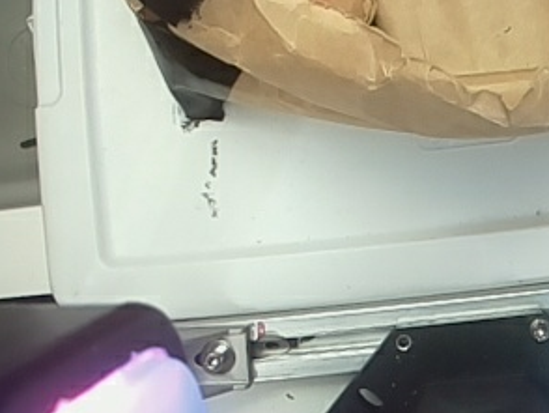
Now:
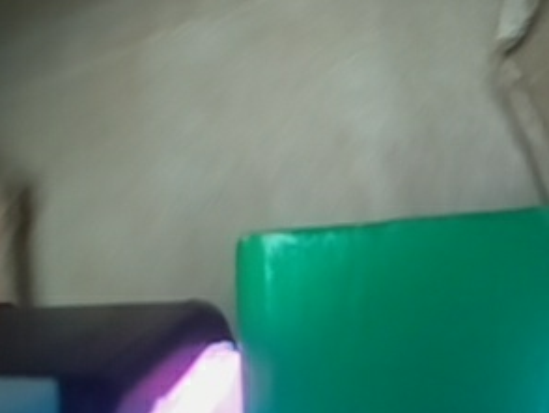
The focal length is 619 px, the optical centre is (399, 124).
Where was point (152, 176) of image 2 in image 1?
out of view
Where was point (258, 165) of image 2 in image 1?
out of view
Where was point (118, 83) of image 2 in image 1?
out of view
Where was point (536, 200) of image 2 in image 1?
out of view
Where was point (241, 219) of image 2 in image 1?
out of view
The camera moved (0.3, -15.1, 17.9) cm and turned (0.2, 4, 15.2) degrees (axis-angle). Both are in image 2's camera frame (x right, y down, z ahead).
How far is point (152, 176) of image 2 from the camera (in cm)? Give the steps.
Same point in image 1: out of view, so can't triangulate
Depth by eye: about 11.9 cm
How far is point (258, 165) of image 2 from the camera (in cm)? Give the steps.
Same point in image 1: out of view, so can't triangulate
Depth by eye: about 11.9 cm
